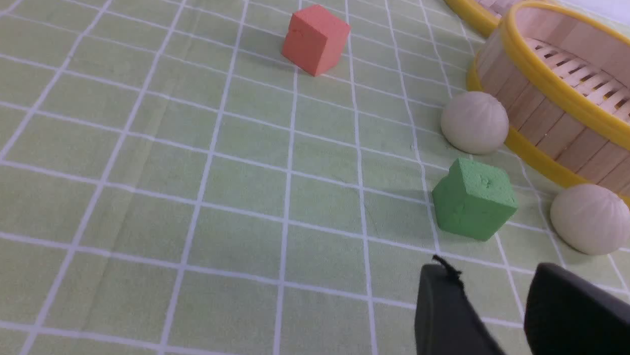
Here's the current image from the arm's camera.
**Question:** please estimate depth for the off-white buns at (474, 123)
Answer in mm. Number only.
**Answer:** 341

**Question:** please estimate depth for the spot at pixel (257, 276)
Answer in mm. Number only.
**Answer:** 221

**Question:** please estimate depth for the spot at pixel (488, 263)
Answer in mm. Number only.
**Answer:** 280

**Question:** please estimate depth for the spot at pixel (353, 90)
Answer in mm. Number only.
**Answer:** 364

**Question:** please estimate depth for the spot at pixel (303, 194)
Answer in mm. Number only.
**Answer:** 269

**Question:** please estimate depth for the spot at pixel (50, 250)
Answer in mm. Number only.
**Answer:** 198

